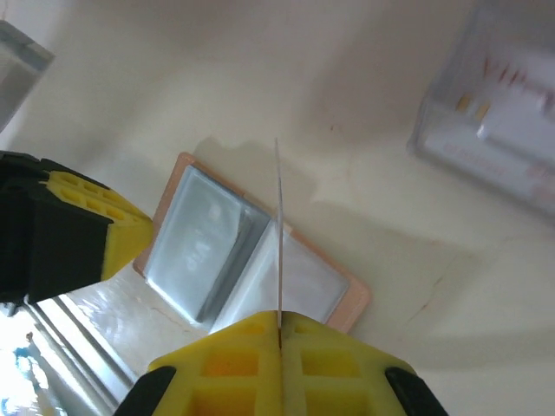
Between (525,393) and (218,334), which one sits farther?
(525,393)

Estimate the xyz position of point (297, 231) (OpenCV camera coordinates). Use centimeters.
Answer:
(1.3, 1.5, 20.8)

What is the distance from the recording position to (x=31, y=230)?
0.158 meters

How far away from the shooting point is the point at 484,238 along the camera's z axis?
0.537 ft

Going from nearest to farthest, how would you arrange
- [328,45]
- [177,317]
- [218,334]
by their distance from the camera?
[218,334], [328,45], [177,317]

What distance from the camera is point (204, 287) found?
0.228 m

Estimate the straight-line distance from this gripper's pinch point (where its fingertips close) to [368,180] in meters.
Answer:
0.117

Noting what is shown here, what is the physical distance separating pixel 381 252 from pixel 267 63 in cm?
13.3

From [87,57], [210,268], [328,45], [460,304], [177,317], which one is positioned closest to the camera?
[460,304]

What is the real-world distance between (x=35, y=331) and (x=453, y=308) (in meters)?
0.385

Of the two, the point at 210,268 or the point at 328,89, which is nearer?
the point at 328,89

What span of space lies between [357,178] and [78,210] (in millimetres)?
145

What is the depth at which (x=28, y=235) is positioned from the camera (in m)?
0.160

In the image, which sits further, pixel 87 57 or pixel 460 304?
pixel 87 57

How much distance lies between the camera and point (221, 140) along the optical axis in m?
0.230

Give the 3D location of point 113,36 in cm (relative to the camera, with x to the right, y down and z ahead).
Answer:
(-13.1, -13.8, 27.3)

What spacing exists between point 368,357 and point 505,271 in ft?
0.429

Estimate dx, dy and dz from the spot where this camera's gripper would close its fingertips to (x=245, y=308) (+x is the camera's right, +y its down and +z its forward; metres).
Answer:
(-0.020, 0.030, 0.121)

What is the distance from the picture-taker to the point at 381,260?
7.36 inches

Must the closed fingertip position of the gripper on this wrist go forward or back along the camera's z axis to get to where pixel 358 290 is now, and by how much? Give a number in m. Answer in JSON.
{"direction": "forward", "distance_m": 0.098}

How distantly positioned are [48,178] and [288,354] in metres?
0.171

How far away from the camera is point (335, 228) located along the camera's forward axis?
7.78 inches

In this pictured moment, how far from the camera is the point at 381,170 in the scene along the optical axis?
184 mm

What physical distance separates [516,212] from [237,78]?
175 mm

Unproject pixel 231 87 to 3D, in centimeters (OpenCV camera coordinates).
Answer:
(-2.9, -7.9, 22.4)

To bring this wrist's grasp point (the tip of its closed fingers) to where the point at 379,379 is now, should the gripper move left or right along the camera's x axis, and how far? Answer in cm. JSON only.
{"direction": "right", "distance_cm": 1.7}

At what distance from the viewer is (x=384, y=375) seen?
6.0cm
